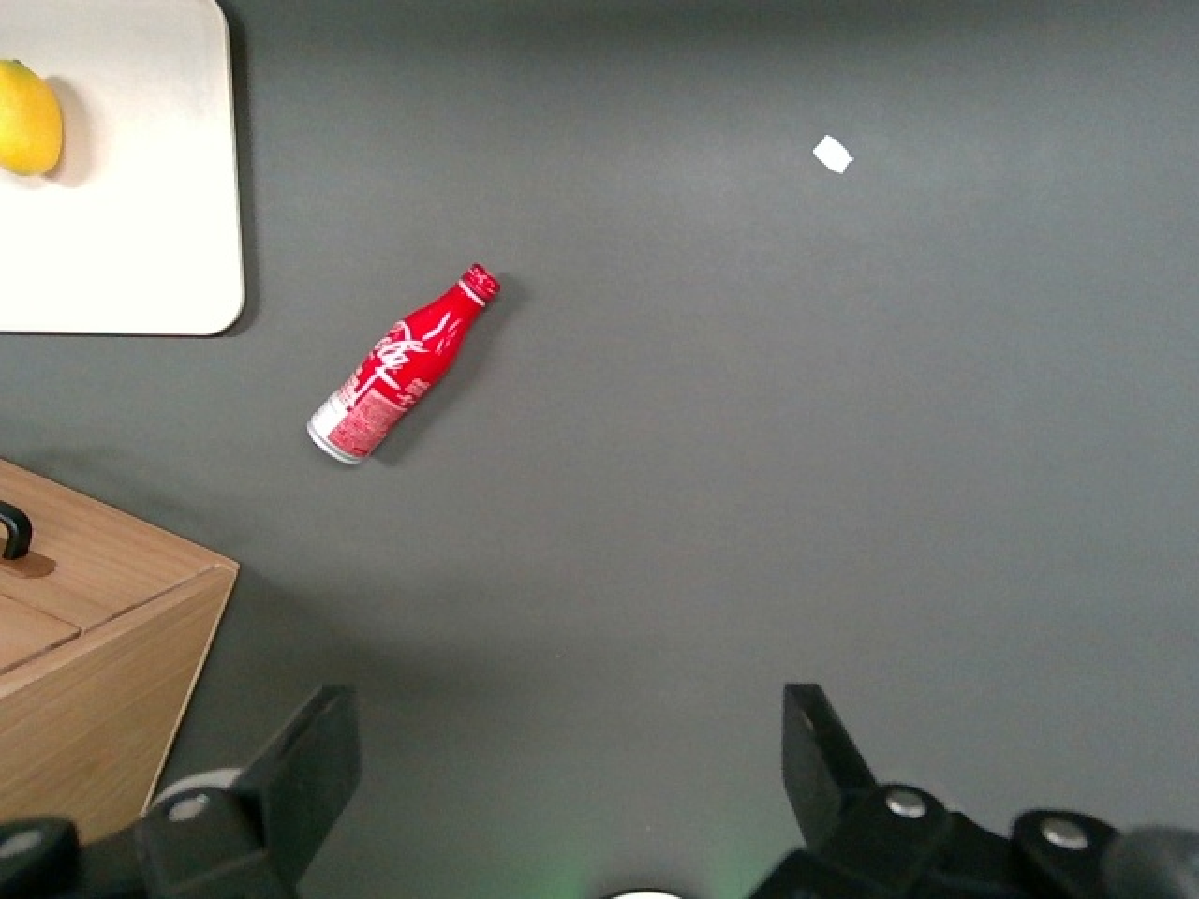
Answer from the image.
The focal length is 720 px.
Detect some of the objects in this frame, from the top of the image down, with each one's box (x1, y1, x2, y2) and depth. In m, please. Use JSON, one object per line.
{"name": "white tray", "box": [0, 0, 244, 335], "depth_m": 0.581}
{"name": "white paper scrap", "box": [813, 135, 852, 174], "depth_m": 0.565}
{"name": "red coca-cola bottle", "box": [307, 264, 500, 464], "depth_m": 0.547}
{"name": "wooden box", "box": [0, 461, 238, 841], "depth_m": 0.501}

